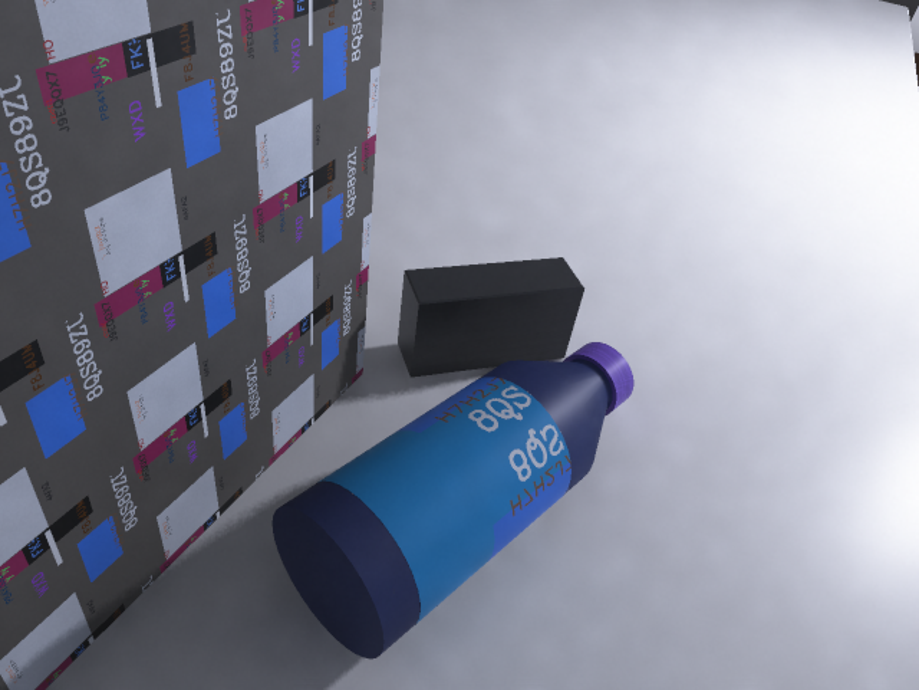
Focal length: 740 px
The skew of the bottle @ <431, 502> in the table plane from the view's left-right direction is 46 degrees.
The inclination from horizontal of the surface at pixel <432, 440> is 11 degrees.
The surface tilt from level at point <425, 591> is 73 degrees.
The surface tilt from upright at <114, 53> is 0 degrees.
